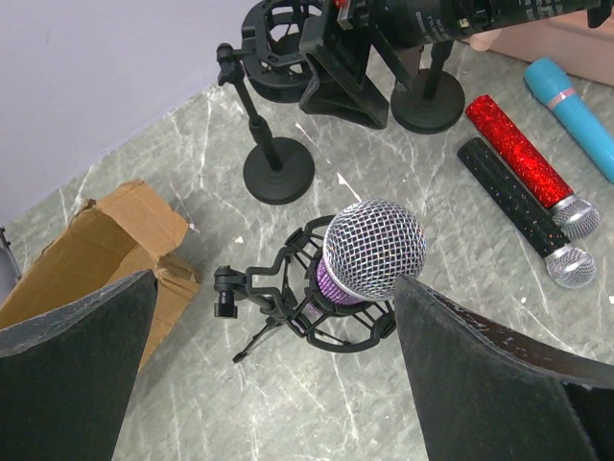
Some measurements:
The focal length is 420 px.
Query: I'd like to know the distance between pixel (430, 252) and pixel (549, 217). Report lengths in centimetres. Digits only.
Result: 15.5
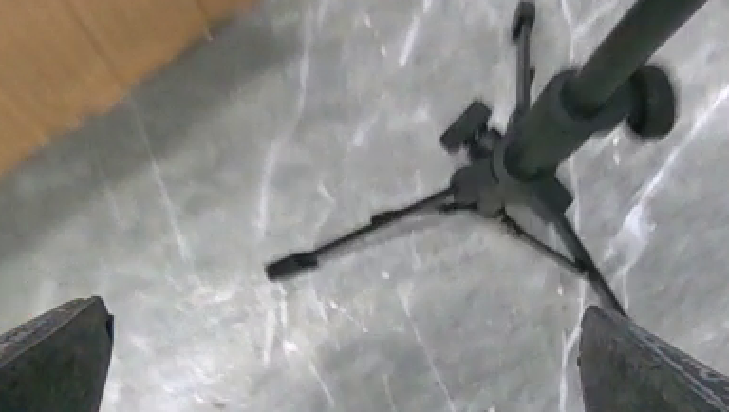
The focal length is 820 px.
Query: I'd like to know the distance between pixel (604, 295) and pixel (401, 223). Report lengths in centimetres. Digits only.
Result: 9.5
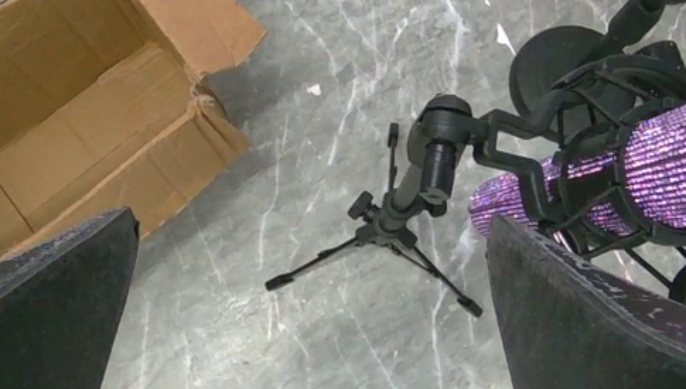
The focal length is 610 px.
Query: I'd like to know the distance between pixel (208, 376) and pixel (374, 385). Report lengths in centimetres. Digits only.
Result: 13.0
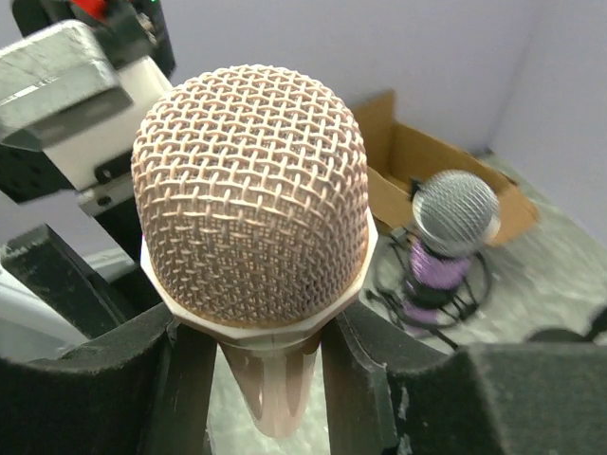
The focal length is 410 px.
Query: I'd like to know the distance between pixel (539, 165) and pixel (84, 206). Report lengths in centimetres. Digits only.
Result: 86.3
